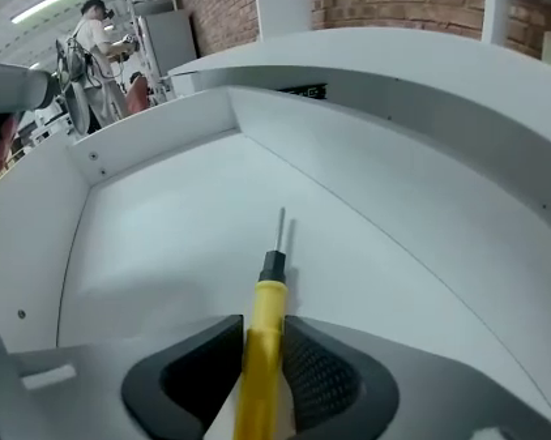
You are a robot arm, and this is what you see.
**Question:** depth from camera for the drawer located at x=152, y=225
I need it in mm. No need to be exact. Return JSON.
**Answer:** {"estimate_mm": 185}

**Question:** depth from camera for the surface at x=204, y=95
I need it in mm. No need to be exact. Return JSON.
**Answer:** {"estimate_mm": 294}

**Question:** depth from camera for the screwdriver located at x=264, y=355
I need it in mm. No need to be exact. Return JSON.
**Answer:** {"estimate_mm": 94}

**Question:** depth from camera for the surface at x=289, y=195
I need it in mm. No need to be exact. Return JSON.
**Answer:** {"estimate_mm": 199}

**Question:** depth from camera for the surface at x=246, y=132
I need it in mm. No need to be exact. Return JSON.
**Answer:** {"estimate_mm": 320}

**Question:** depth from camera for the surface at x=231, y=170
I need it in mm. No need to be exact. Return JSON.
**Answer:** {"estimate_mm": 245}

